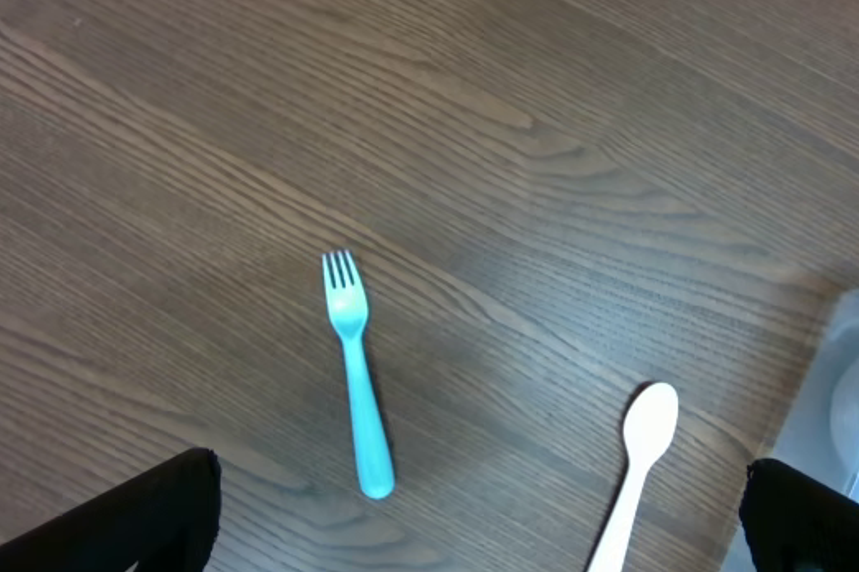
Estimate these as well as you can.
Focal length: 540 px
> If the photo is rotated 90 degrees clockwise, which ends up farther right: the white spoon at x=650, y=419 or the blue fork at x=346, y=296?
the blue fork
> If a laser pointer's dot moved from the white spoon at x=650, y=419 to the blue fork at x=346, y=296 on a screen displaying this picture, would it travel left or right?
left
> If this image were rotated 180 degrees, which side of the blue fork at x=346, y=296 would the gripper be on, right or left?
left
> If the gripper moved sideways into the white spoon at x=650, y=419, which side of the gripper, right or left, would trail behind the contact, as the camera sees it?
left
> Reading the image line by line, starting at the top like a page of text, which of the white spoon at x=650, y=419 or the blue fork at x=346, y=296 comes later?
the white spoon
